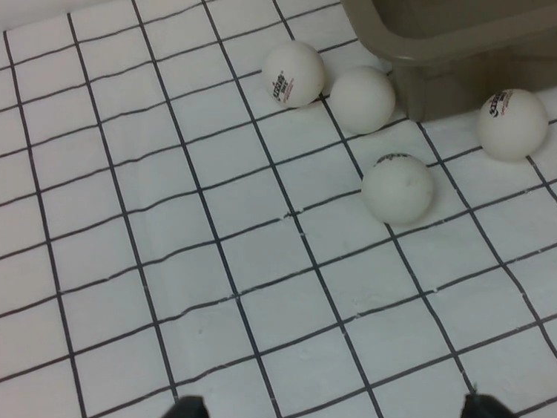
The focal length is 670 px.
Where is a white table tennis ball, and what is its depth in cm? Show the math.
Location: (514, 117)
Edges: (497, 93), (527, 155)
Size in pixels = √((527 - 497)² + (155 - 93)²) = 69 px
Real size ≈ 4.0 cm
Depth = focal length · real size / size in pixels = 670 · 4.0 / 69 = 38.8 cm
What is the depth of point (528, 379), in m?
0.339
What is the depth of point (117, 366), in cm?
36.2
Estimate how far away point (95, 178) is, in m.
0.425
